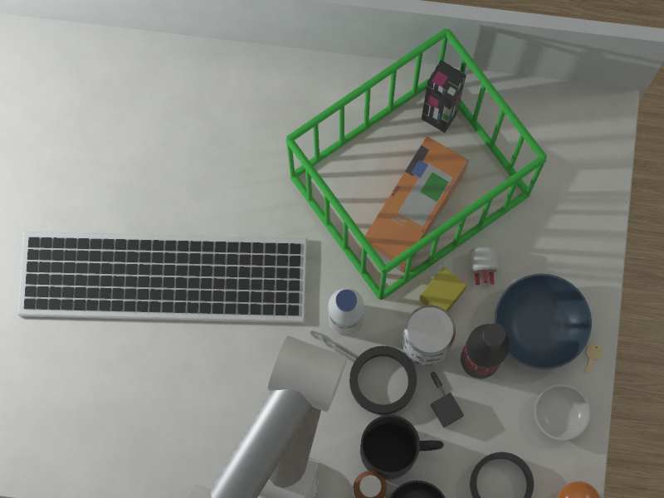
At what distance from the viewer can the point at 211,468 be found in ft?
7.77

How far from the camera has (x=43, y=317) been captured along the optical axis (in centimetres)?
241.8

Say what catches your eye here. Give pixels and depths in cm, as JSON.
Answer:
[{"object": "bottle", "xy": [346, 311], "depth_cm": 227.0}, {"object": "block", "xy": [443, 290], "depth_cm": 237.6}]

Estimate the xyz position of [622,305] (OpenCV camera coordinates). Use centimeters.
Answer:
(60.5, 11.6, 331.3)

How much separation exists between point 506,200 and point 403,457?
0.41m

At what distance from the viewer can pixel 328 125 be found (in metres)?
2.48

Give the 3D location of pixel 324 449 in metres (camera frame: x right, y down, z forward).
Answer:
(-0.012, 0.299, 2.373)

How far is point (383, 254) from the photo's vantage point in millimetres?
2391

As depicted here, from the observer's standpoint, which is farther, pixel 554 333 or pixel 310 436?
pixel 554 333

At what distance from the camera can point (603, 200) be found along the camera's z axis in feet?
8.05

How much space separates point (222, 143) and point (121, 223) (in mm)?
199

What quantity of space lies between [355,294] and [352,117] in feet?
1.08

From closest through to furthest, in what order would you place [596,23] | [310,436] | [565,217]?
[310,436] < [596,23] < [565,217]

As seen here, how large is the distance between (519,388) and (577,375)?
0.09m

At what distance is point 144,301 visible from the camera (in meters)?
2.40

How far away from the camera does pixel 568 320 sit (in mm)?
2405

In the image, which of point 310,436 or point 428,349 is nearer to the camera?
point 310,436

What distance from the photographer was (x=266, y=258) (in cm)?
241.8
